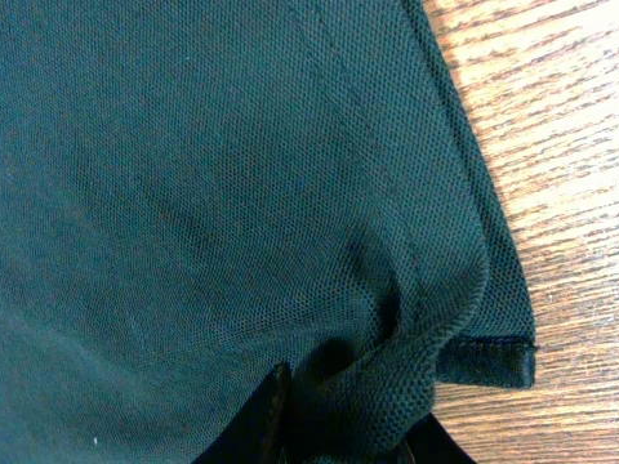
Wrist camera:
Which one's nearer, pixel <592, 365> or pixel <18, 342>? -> Looks like pixel <592, 365>.
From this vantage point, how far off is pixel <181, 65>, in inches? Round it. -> That's 4 inches.
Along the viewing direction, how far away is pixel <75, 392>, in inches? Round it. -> It's 6 inches away.
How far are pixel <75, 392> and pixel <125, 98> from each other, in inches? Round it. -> Estimated: 4 inches.
